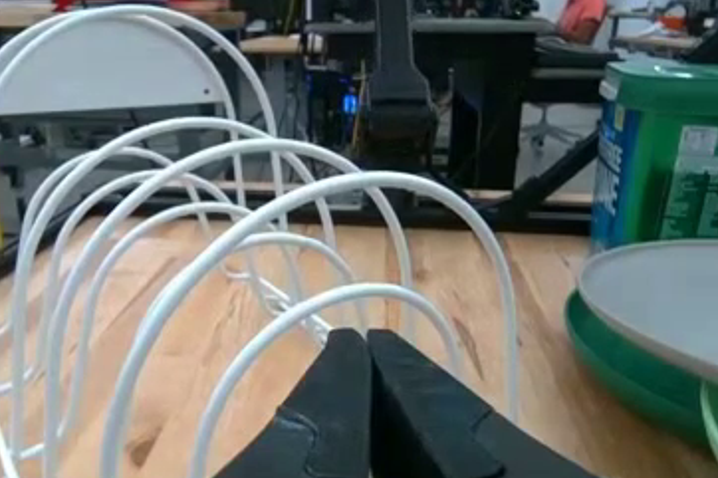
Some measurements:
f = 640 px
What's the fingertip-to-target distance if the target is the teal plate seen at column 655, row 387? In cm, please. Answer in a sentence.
It's 34.6 cm.

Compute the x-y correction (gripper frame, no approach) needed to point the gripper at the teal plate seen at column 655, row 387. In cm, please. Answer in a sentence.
Go 19.7 cm to the right and 15.3 cm down.

